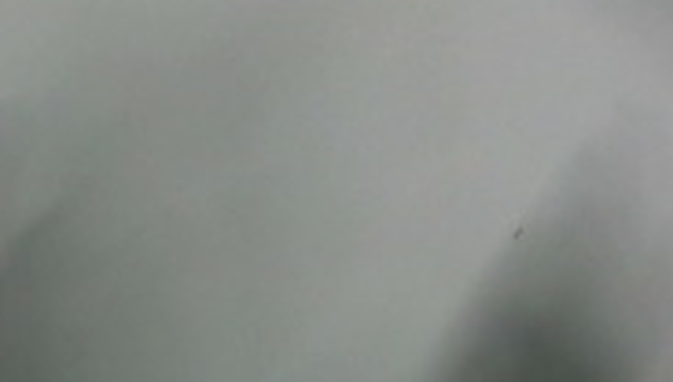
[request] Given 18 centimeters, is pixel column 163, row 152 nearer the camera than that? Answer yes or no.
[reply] yes
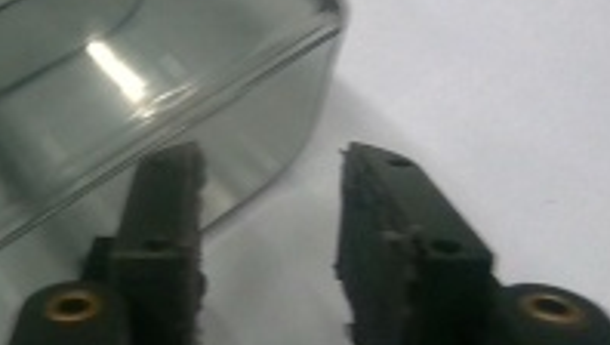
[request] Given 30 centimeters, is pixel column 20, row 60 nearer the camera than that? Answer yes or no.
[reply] yes
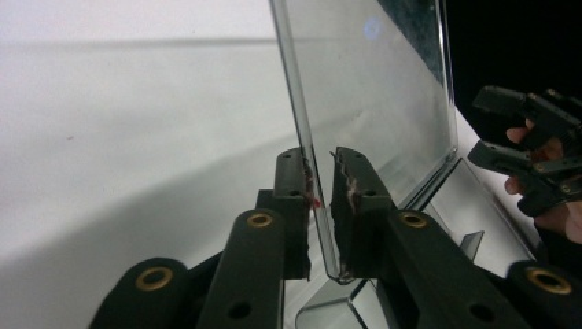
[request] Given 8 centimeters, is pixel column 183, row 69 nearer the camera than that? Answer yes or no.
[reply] no
